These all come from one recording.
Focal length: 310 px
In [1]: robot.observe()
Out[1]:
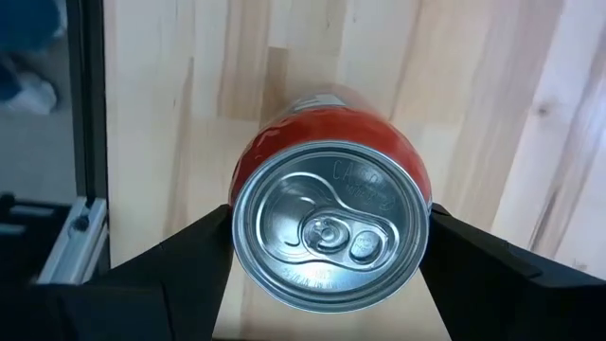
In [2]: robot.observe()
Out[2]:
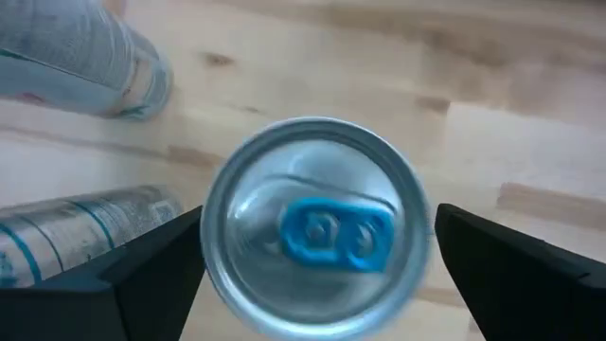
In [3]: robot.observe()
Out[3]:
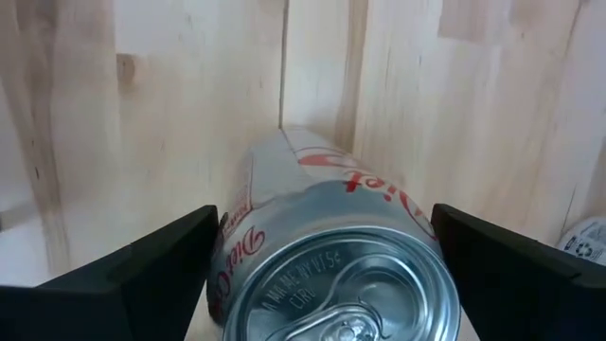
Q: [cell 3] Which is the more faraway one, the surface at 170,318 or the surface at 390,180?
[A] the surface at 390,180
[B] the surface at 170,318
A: A
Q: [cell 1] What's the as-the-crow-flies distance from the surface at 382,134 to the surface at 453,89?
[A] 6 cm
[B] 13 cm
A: B
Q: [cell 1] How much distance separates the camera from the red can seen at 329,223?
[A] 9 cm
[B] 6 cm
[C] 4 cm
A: A
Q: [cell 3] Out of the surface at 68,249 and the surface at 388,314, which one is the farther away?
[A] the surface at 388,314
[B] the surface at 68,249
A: B
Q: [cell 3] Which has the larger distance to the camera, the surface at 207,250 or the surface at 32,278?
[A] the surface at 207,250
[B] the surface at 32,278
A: B
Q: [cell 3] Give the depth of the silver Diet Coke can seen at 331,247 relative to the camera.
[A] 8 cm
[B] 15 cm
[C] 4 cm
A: A
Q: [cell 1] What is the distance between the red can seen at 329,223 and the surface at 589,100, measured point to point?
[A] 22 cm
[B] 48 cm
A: A
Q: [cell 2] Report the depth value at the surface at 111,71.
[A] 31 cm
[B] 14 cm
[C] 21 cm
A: B
